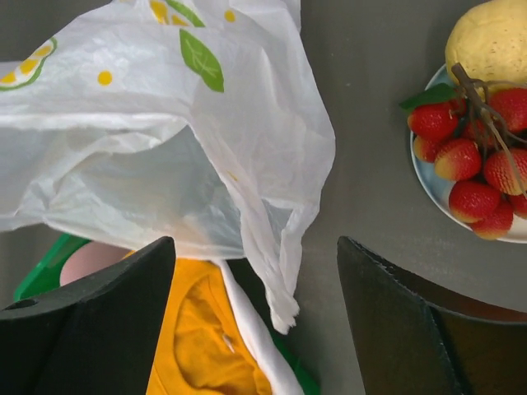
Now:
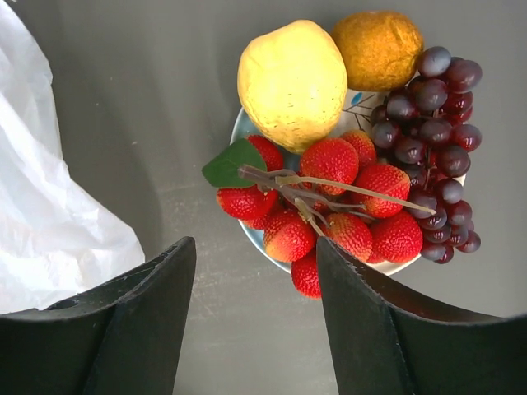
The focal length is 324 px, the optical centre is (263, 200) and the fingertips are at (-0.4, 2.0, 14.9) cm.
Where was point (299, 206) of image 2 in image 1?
[485, 116]
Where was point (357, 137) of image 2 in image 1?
out of view
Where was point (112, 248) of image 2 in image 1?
[321, 135]
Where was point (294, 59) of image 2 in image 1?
[506, 16]
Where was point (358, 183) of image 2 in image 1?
out of view
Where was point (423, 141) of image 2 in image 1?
out of view
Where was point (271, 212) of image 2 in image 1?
[448, 138]
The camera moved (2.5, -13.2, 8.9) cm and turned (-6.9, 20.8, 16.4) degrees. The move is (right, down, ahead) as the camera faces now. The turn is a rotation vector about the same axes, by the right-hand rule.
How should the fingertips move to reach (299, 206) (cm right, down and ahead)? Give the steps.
Same point in image 1: (485, 116)
Lens distortion: small
With the camera's turn undone = (485, 116) rotated by (6.9, -20.8, -16.4) degrees = (316, 50)
Shift in y = 50 - 206 = -156 px
Pixels from centre = 50 - 200 = -150 px
Depth = (focal length × move down - pixels from centre × move ahead) / shift = (324 × (-13.2) - (-150) × 8.9) / (-156) = (-4276.8 - (-1335)) / (-156) = -2941.8 / (-156) = 18.9 cm
Right of the camera = (x - centre x) × depth / focal length = (299 - 263) × 18.9 / 324 = 2.1 cm
Down from the camera = (y - centre y) × depth / focal length = (206 - 200) × 18.9 / 324 = 0.3 cm
Offset = (right, down, depth) - fingertips = (2.1, 0.3, 18.9) - (-0.4, 2.0, 14.9) = (2.5, -1.7, 4.0) cm
Would the fingertips close on that exact spot? no
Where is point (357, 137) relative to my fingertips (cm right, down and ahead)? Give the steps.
Same point in image 1: out of view, so can't triangulate
Estimated depth ≈ 23.9 cm
Right of the camera = (x - centre x) × depth / focal length = (357 - 263) × 23.9 / 324 = 6.9 cm
Down from the camera = (y - centre y) × depth / focal length = (137 - 200) × 23.9 / 324 = -4.6 cm
Offset = (right, down, depth) - fingertips = (6.9, -4.6, 23.9) - (-0.4, 2.0, 14.9) = (7.3, -6.6, 9.0) cm
Would the fingertips close on that exact spot? no
